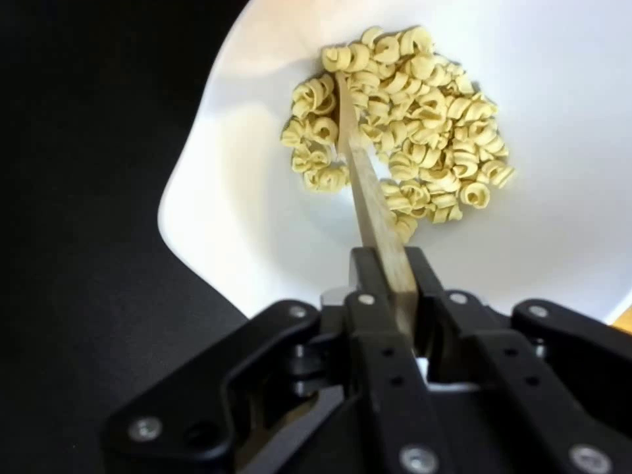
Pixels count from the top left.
is the spot at pixel (2, 241) further away than 0.2 m from cam
Reply YES or NO.
YES.
What's the camera's distance to the spot at pixel (145, 322), in metres? Digits only.
0.451
The spot at pixel (299, 351) is how far from the camera, in metres? Digits only.
0.118
I want to know how far the spot at pixel (17, 436) is from the camera. In metres, please. Digits only.
0.462
Now find how far the spot at pixel (2, 241) is from the spot at pixel (299, 351). In metres, please. Digits only.
0.409
How far off is the spot at pixel (27, 384) from whoever took this picture, in metres? Digits only.
0.452
Measure the spot at pixel (17, 436) to the spot at pixel (35, 334), straight line. In metres, please. Digits only.
0.109
Check whether the distance from the camera to the spot at pixel (35, 334) exceeds 0.76 m. Reply YES or NO.
NO.
